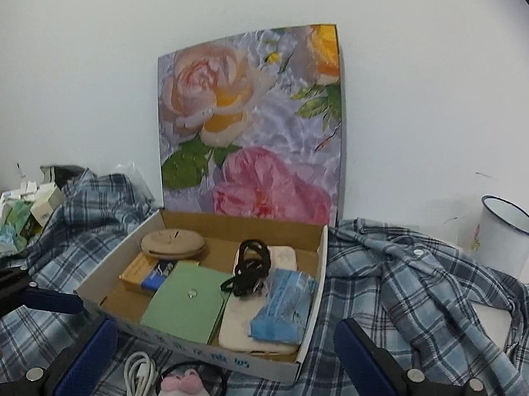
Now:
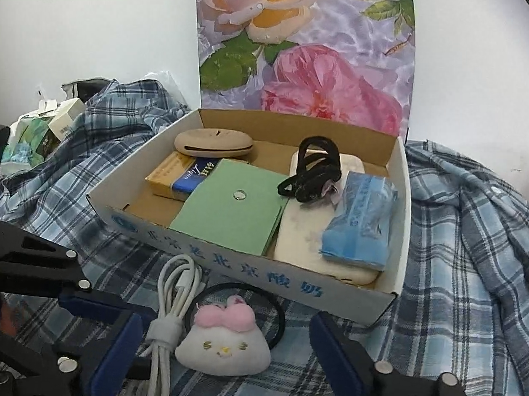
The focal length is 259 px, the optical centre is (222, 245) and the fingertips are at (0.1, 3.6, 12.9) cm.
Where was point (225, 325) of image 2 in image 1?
[181, 389]
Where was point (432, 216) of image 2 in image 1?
[356, 289]
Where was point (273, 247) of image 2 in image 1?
[217, 334]
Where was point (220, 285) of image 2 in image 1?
[179, 364]
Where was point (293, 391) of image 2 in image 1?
out of view
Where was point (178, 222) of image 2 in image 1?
[146, 317]
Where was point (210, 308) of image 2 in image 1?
[171, 378]
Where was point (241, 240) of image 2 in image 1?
[192, 331]
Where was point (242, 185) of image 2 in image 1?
[194, 285]
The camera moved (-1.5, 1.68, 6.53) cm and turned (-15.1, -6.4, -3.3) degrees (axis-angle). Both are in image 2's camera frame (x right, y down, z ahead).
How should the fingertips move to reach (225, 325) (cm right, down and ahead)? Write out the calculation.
Match in image 1: (181, 389)
Lens distortion: too large to triangulate
Depth ~ 12.4 cm
Right of the camera ~ 0.2 cm
Down from the camera ~ 4.0 cm
From the fingertips = (right, down, depth) - fingertips = (0.2, 4.0, 12.4) - (0.1, 3.6, 12.9) = (0.1, 0.4, -0.5) cm
Is that point where the fingertips would close? yes
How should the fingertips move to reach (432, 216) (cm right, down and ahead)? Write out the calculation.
Match in image 1: (356, 289)
Lens distortion: too large to triangulate
Depth ~ 16.8 cm
Right of the camera ~ 18.2 cm
Down from the camera ~ -2.5 cm
From the fingertips = (right, down, depth) - fingertips = (18.2, -2.5, 16.8) - (0.1, 3.6, 12.9) = (18.1, -6.1, 3.9) cm
Is that point where the fingertips would close? no
